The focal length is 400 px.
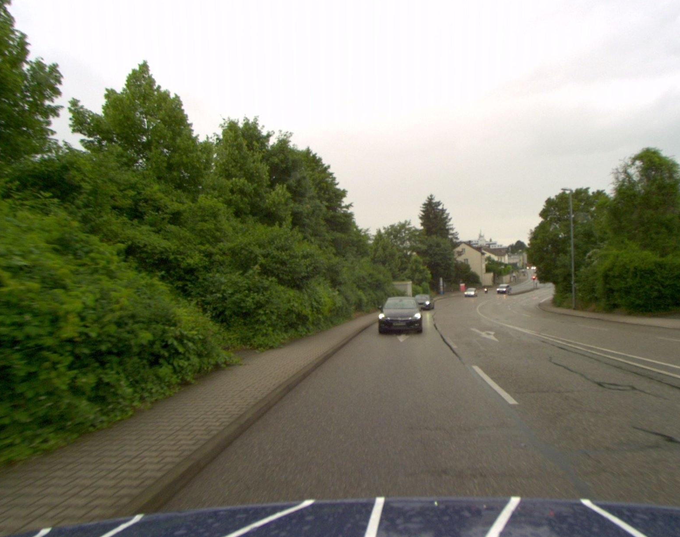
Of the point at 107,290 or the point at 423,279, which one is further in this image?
the point at 423,279

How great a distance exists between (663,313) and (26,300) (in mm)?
27808

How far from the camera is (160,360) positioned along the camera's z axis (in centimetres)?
661

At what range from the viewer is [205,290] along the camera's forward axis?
12.9m

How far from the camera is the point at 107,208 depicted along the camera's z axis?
13.2 meters

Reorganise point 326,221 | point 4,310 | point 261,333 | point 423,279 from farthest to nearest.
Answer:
point 423,279
point 326,221
point 261,333
point 4,310

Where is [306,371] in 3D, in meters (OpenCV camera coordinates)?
(-0.65, 2.16, 8.34)

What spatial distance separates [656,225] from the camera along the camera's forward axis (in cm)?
2371

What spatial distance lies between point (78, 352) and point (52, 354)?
1.76 feet

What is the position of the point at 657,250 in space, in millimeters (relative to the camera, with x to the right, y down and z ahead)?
(20387, -1214, 23787)

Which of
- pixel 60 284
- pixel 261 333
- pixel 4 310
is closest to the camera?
pixel 4 310

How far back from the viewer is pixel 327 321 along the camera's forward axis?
1830cm

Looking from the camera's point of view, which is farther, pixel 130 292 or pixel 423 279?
pixel 423 279

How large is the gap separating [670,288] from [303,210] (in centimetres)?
2235

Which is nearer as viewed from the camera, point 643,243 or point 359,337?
point 359,337

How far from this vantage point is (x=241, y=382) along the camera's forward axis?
753 centimetres

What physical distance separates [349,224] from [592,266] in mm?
22828

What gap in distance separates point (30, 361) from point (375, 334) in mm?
12583

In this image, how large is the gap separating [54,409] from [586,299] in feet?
111

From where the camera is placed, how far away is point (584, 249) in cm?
3199

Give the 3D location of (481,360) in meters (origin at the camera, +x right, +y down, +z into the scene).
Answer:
(3.58, 2.31, 9.55)

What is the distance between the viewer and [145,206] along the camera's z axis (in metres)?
14.3

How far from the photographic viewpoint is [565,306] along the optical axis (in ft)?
118
